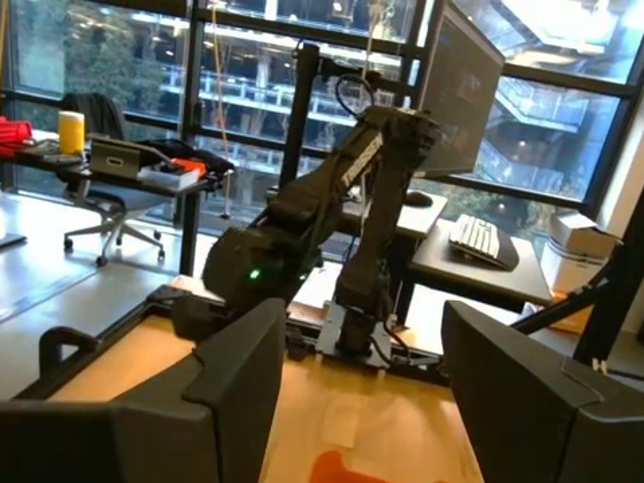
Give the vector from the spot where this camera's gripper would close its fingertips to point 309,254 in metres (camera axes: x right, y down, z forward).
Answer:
(-0.026, -0.005, 0.404)

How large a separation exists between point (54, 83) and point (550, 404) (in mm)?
4542

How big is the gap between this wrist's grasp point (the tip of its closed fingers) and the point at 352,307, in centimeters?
62.2

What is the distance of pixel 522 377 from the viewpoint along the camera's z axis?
0.068 metres

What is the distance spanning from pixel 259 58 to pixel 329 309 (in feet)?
10.222

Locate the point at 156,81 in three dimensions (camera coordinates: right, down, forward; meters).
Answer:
(-1.380, -1.335, 3.614)

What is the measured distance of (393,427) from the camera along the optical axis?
0.608 m

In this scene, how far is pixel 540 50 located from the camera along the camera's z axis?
3258 mm

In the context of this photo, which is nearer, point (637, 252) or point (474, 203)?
point (637, 252)

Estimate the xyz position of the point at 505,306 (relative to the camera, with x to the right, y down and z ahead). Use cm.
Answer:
(44.8, 16.0, 105.3)

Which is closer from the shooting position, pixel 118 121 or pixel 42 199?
pixel 118 121

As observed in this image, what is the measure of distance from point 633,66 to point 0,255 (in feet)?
15.511

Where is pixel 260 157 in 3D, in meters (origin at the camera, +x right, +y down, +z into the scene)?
(-0.502, -0.690, 3.588)

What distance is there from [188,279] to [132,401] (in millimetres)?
906

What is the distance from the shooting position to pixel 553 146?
338.5 centimetres

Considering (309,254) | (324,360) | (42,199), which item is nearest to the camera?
(309,254)

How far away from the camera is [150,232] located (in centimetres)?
352.8

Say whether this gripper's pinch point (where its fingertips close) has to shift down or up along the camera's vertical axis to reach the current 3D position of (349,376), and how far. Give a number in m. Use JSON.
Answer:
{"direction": "down", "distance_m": 0.200}

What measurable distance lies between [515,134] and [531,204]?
57.6cm

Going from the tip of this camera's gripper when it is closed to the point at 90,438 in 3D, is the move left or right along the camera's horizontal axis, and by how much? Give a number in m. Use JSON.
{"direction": "left", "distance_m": 0.030}

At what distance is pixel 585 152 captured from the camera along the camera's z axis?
335.9 centimetres

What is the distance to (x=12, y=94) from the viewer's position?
3698 millimetres

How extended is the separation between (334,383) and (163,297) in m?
0.360

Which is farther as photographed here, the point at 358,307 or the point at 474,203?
the point at 474,203

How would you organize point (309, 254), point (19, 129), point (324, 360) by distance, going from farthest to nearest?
point (19, 129)
point (324, 360)
point (309, 254)

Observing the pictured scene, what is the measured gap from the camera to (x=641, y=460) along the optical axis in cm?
4.6

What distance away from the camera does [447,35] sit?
93.2 cm
